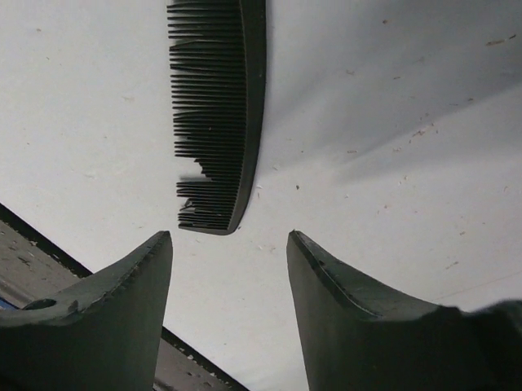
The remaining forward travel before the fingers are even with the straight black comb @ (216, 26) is 4 cm.
